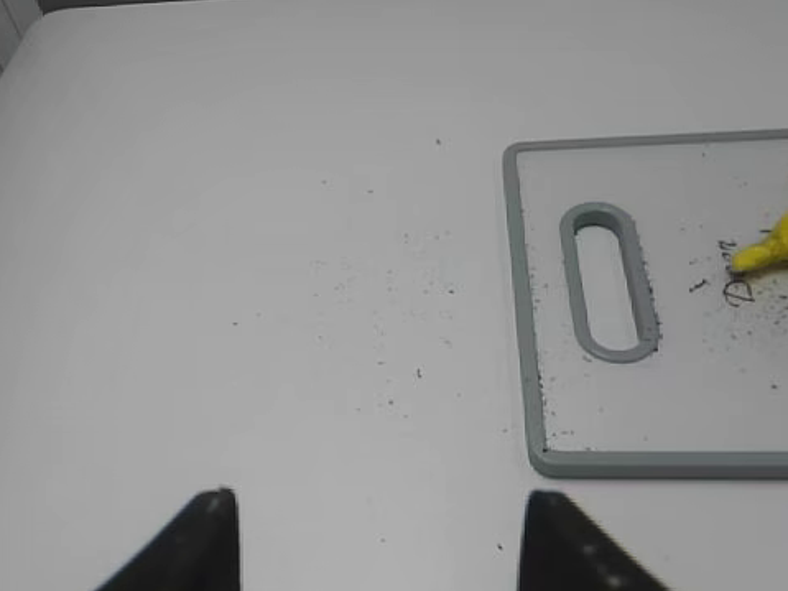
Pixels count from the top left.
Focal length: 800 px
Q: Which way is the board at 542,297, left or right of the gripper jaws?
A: right
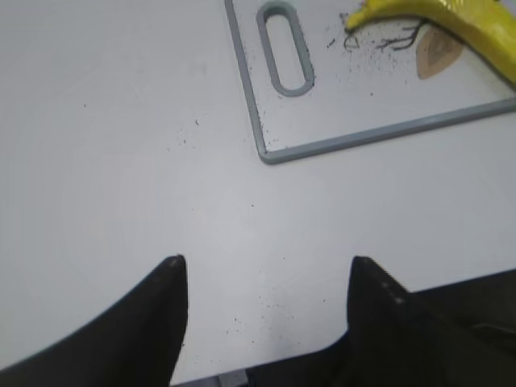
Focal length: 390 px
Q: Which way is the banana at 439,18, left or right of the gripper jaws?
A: right
